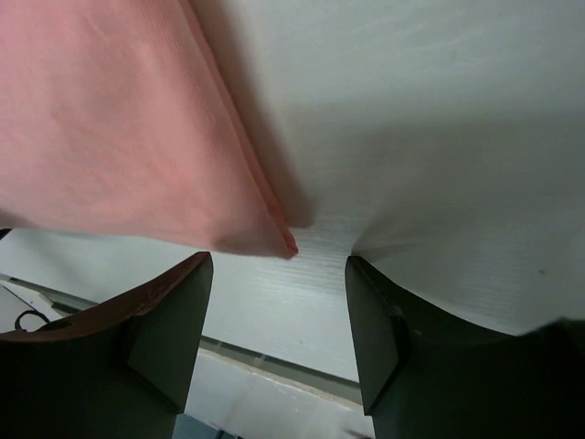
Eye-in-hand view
How far is the point at (x=392, y=287) from me, looking through this camera?
[1] 10.5cm [2] 5.0cm [3] 22.0cm [4] 46.3cm
1
How far from the camera would you say the point at (x=374, y=138) is?
[1] 10.6cm [2] 21.0cm [3] 41.4cm [4] 5.4cm
1
Estimate the camera's range to the point at (x=513, y=33).
[1] 2.0cm [2] 7.3cm [3] 13.9cm [4] 3.9cm
2
